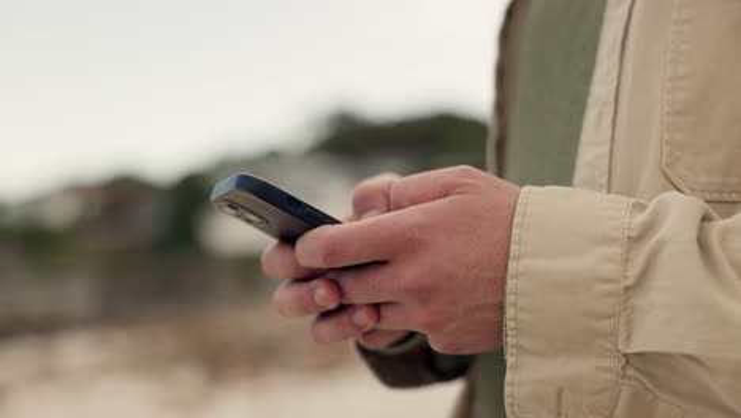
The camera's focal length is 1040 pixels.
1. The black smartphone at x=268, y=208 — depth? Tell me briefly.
The z-distance from the camera to the black smartphone at x=268, y=208 is 59.7 centimeters.
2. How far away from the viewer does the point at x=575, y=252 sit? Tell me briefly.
From the lens, the point at x=575, y=252 is about 55.4 centimeters away.
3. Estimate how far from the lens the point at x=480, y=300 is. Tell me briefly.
Looking through the camera, the point at x=480, y=300 is about 56.8 centimeters away.
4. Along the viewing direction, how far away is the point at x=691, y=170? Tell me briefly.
The point at x=691, y=170 lies at roughly 60.0 centimeters from the camera.
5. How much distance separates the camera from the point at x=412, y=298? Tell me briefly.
The point at x=412, y=298 has a depth from the camera of 57.5 centimeters.
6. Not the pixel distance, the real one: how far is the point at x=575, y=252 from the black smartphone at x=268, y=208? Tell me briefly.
The estimated distance from the black smartphone at x=268, y=208 to the point at x=575, y=252 is 17.5 centimeters.
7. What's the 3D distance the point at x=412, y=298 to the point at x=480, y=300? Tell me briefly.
The distance separating the point at x=412, y=298 and the point at x=480, y=300 is roughly 3.8 centimeters.
